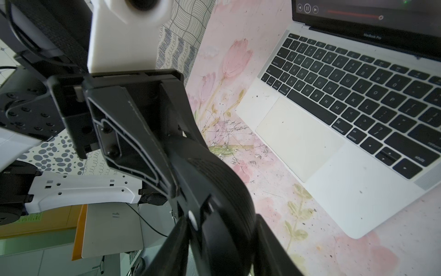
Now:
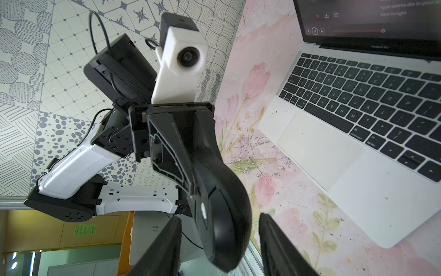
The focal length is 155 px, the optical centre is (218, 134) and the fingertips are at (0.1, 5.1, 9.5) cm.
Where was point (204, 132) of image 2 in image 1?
[178, 112]
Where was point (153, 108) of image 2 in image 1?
[93, 79]
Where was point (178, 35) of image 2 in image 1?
out of view
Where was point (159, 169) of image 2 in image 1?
[117, 166]
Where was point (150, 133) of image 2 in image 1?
[94, 118]
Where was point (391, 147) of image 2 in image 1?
[371, 143]
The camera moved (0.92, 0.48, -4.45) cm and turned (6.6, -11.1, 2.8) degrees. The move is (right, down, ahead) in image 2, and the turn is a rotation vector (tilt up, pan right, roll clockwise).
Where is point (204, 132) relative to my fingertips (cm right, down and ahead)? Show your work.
Match in image 1: (178, 112)
Lens distortion: small
With the camera's turn undone = (178, 112) rotated by (-6.6, 11.1, -2.8) degrees = (209, 132)
Parallax in x = 209 - 204 = 5 px, too small to triangulate
Estimated depth ~ 16.2 cm
Right of the camera = (x - centre x) * depth / focal length = (204 - 218) * 16.2 / 155 = -1.5 cm
Down from the camera = (y - centre y) * depth / focal length = (132 - 134) * 16.2 / 155 = -0.2 cm
Offset = (right, down, depth) - fingertips = (-1.5, -0.2, 16.2) - (0.1, 5.1, 9.5) = (-1.6, -5.3, 6.7) cm
If I closed now, would that point be between the fingertips? no
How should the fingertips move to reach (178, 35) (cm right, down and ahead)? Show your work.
Match in image 1: out of view, so can't triangulate
Estimated depth ~ 12.5 cm
Right of the camera ~ -3.2 cm
Down from the camera ~ -7.5 cm
Offset = (right, down, depth) - fingertips = (-3.2, -7.5, 12.5) - (0.1, 5.1, 9.5) = (-3.3, -12.6, 3.0) cm
If I closed now, would that point be between the fingertips? no
